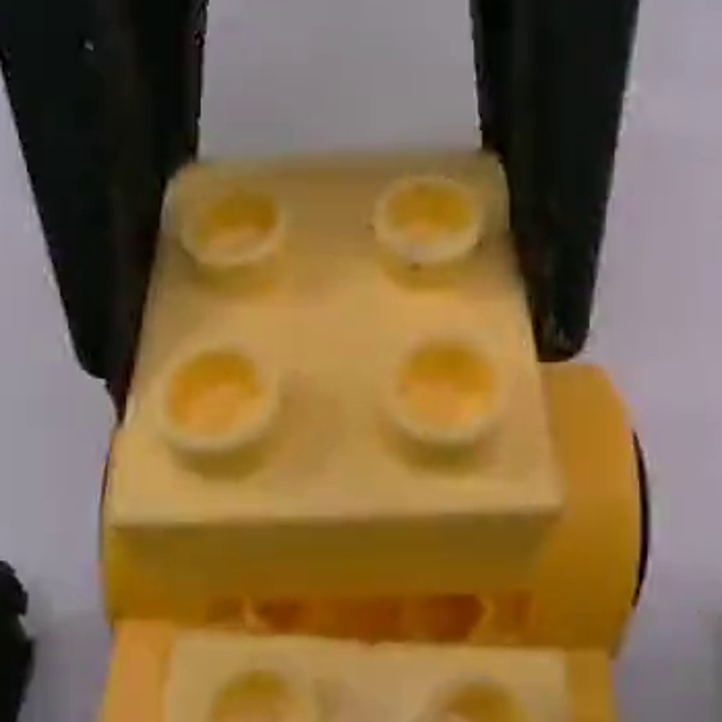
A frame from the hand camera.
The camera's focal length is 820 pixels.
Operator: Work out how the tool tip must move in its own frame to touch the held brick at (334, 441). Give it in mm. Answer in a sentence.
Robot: Go 4 mm left, 38 mm up and 21 mm back.
